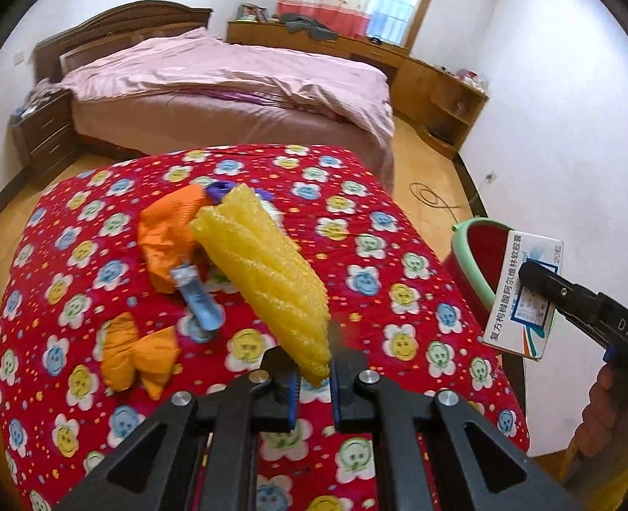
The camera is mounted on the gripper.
[request] Which object lies further away from the lens, the red flowered cloth at <387, 220> or the blue wrapper at <198, 299>? Reply in plain English.
[reply] Farther: the red flowered cloth
[request] How far does the orange bag at <167, 228> sit from the blue wrapper at <198, 299> in cm? Round it. Reply in plain English.
[reply] My estimate is 8 centimetres.
[request] The orange bag at <167, 228> or point <222, 85>: which one is farther away from the camera? Reply in plain English.
[reply] Point <222, 85> is more distant.
[request] What's the camera's distance to point <216, 74> in cm? Round it. Reply in plain English.
[reply] Depth: 83 centimetres.
[request] Let me know the depth of point <381, 79>. Give it in cm. Round it. Reply in plain English.
[reply] Roughly 153 centimetres.
[request] Under 6 centimetres from the camera, point <525, 261>?
[reply] No.
